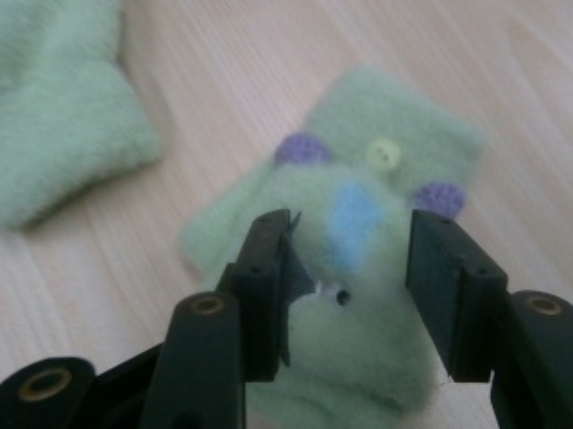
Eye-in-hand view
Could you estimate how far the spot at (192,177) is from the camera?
approximately 14.2 cm
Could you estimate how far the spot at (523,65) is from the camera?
approximately 15.0 cm
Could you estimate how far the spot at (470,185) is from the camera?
approximately 13.5 cm
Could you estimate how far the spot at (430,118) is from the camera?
approximately 13.5 cm
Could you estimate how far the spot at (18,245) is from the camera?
approximately 13.7 cm
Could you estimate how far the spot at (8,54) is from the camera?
approximately 15.7 cm
